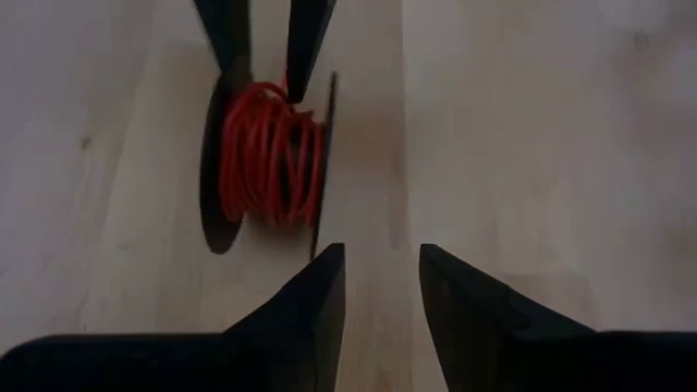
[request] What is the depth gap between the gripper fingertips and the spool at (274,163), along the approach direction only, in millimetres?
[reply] ~13 millimetres
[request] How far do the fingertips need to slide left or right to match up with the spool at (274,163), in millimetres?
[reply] 35 millimetres to the left
